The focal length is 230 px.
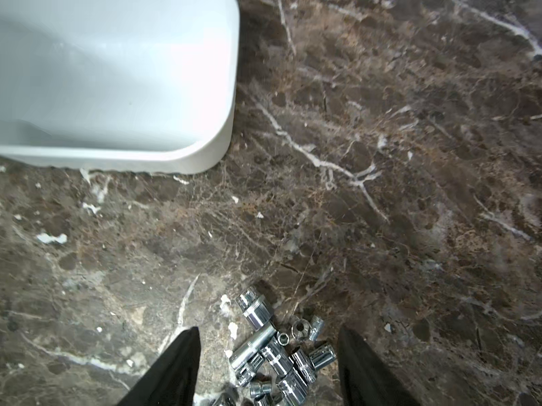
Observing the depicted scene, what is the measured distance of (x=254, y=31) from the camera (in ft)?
0.881

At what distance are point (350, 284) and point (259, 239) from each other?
94 mm

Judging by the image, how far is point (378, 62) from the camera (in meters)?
0.263

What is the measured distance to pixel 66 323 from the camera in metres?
0.201

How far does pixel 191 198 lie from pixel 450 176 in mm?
261

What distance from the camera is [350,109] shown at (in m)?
0.250

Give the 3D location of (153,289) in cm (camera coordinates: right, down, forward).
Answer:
(-10.9, 7.5, 20.9)

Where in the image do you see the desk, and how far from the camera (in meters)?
(401,176), 0.235 meters

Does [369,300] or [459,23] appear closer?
[369,300]

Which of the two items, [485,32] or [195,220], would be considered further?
[485,32]

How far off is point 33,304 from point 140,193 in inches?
5.24

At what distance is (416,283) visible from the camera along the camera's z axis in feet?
0.703

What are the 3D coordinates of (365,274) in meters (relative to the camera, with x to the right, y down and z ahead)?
(0.088, 0.062, 0.215)

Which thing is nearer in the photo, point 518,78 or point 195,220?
point 195,220

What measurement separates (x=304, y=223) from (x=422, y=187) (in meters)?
0.124

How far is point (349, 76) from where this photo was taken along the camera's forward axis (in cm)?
25.8

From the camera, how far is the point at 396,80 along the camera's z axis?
25.9 cm

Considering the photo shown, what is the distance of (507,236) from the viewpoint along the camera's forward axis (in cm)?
22.5
